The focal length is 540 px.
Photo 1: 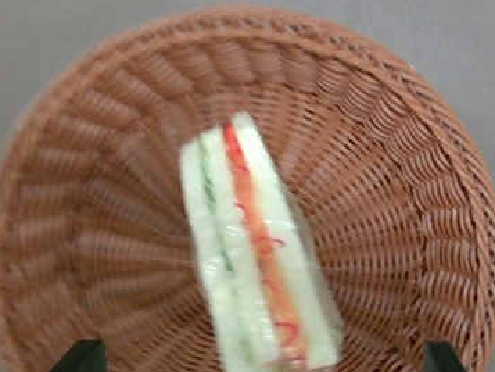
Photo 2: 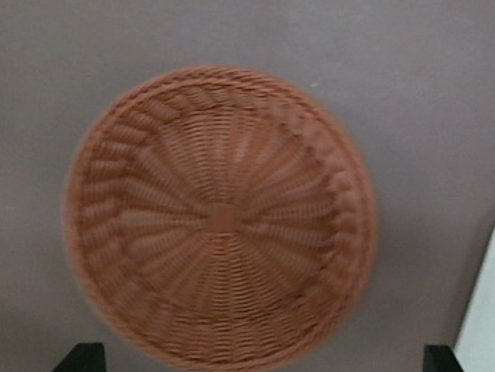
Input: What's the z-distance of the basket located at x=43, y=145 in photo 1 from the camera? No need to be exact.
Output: approx. 31 cm
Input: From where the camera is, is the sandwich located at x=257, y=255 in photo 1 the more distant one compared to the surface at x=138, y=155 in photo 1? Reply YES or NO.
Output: NO
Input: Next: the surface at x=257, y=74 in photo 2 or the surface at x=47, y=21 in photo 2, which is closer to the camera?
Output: the surface at x=257, y=74 in photo 2
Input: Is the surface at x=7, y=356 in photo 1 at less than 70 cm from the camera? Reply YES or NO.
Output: YES
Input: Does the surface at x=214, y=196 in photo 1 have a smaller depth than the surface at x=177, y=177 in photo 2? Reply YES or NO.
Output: YES
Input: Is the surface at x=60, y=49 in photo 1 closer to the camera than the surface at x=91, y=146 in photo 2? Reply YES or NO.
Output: YES
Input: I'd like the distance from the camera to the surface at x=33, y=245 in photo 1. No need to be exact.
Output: approx. 33 cm
